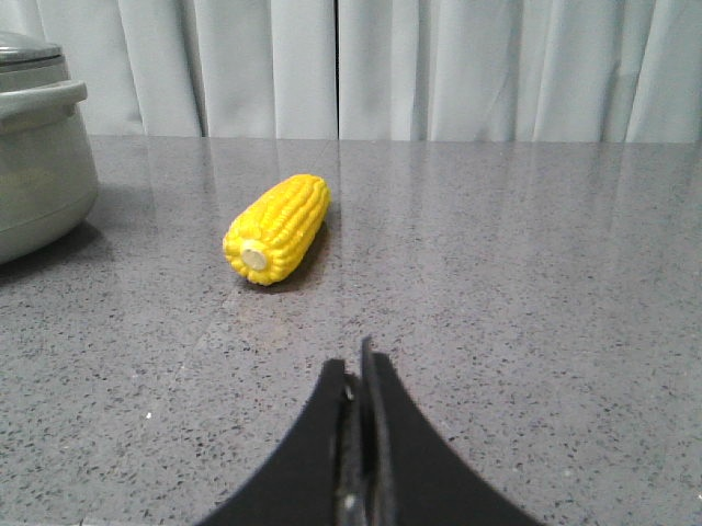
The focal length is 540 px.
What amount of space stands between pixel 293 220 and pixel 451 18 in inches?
17.86

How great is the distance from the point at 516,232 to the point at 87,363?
323 millimetres

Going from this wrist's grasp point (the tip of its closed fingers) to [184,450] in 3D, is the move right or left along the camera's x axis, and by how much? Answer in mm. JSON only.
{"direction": "left", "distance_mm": 71}

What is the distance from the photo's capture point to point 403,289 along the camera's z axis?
0.35m

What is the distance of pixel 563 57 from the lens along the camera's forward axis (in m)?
0.69

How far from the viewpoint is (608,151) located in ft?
2.24

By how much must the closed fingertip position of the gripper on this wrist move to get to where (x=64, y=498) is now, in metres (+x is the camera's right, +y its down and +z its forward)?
(-0.110, 0.062, 0.089)

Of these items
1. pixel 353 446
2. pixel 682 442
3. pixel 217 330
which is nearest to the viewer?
pixel 353 446

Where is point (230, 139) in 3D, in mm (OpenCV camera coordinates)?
(-166, -158, 771)

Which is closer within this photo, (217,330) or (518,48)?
(217,330)

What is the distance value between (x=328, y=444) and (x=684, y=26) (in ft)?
2.54

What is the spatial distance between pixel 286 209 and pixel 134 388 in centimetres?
15.1

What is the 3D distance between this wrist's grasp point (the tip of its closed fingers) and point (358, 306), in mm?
218

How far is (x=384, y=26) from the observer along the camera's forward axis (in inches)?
27.74

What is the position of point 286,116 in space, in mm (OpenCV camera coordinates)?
(-86, -189, 765)

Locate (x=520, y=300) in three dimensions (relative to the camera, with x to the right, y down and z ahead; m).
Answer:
(0.108, 0.032, 0.338)

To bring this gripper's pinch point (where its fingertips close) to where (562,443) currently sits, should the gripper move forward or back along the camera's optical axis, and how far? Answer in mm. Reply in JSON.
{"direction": "forward", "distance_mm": 112}

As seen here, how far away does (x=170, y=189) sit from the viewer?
0.56 metres

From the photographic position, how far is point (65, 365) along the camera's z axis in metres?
0.28

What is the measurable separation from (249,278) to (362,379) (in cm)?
25.4

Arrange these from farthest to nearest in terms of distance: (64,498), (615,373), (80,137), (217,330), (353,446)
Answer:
1. (80,137)
2. (217,330)
3. (615,373)
4. (64,498)
5. (353,446)

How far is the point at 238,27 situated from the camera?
0.72 metres

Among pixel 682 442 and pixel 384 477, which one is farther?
pixel 682 442

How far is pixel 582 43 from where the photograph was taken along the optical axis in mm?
681

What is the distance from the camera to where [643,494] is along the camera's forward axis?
0.670ft

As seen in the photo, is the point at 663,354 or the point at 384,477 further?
the point at 663,354

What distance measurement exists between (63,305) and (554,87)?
24.74 inches
